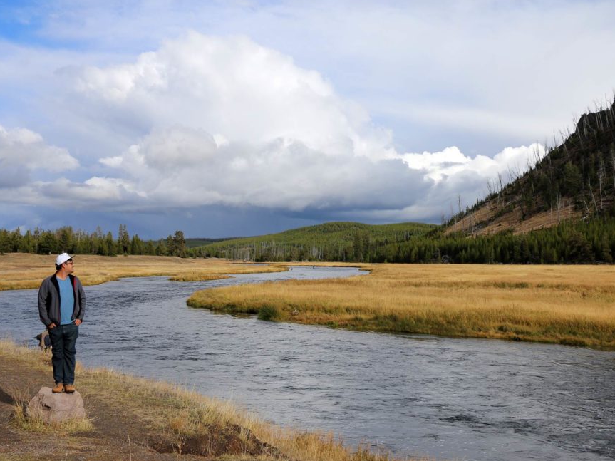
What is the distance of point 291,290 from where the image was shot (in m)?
56.3

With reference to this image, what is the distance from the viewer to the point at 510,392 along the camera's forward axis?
833 inches

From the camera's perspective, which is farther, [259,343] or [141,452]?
[259,343]

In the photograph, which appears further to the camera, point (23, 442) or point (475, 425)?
point (475, 425)

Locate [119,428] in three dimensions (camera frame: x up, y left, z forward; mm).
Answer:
(-5118, 4851, 13186)

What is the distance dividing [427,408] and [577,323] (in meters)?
19.9

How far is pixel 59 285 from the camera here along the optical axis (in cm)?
1281

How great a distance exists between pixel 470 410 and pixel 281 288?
4140 cm

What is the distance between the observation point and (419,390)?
2157 centimetres

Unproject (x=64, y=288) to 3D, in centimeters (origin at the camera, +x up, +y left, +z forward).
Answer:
(-146, 610, 1284)

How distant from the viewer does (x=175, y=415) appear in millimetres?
14575

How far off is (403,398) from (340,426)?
419 centimetres

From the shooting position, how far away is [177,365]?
1031 inches

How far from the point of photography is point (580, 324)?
33334 mm

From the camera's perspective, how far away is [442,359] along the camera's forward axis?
27482mm

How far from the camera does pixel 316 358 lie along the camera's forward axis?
27876 mm

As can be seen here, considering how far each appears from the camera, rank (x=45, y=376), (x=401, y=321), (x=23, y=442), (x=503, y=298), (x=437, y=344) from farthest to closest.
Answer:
(x=503, y=298) → (x=401, y=321) → (x=437, y=344) → (x=45, y=376) → (x=23, y=442)

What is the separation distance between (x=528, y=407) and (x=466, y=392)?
2675mm

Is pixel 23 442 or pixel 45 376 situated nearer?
pixel 23 442

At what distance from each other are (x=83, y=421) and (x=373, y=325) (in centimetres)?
2828

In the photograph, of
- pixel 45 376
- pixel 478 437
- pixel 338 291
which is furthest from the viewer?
pixel 338 291

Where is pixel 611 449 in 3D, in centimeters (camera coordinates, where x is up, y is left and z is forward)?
(-649, -902, 1491)

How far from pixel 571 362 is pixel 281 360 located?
1524 cm
